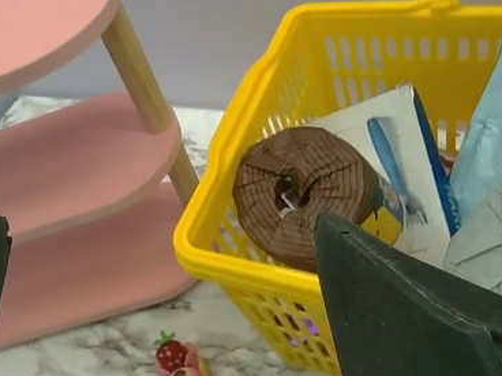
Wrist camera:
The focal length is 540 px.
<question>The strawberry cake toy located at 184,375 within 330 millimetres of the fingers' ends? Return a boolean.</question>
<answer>False</answer>
